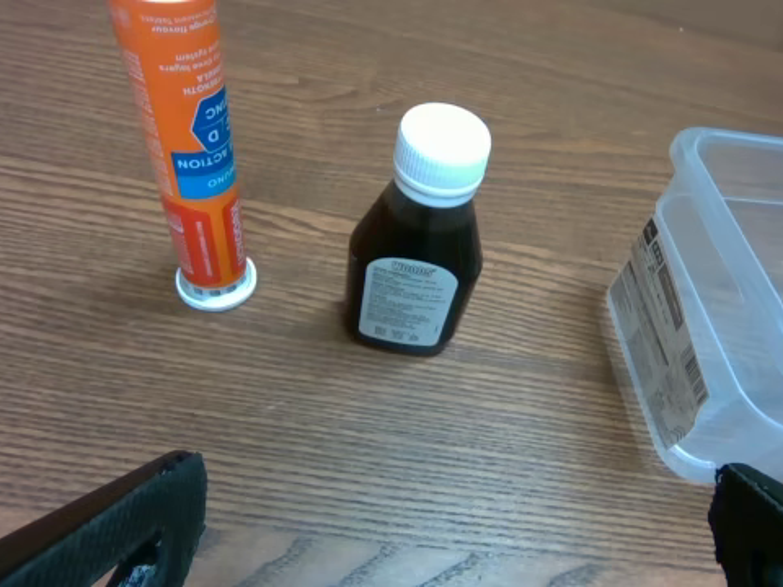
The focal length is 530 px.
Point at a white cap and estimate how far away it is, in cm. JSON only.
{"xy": [442, 152], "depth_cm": 15.9}
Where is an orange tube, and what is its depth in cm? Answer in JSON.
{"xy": [167, 30], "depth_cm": 13.9}
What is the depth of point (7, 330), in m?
0.209
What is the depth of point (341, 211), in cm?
28.8
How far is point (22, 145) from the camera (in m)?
0.266
